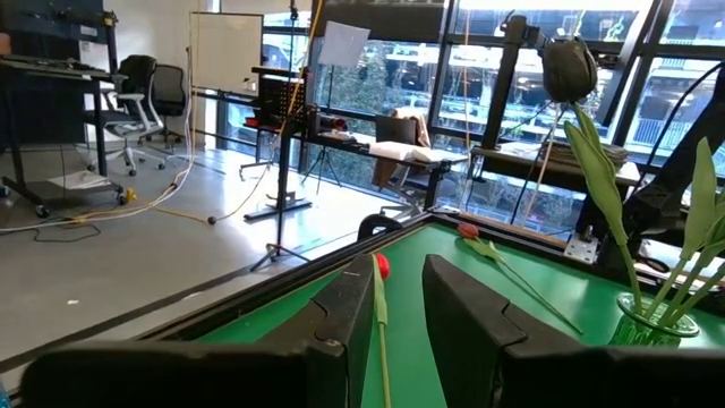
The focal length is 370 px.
approach-axis distance from the jaw tips to the green stem at [675, 271] ... 14.5 cm
Camera frame vertical offset sign from the gripper axis for the green stem at [675, 271] ... down
the green stem at [675, 271] horizontal side vs hand ... right
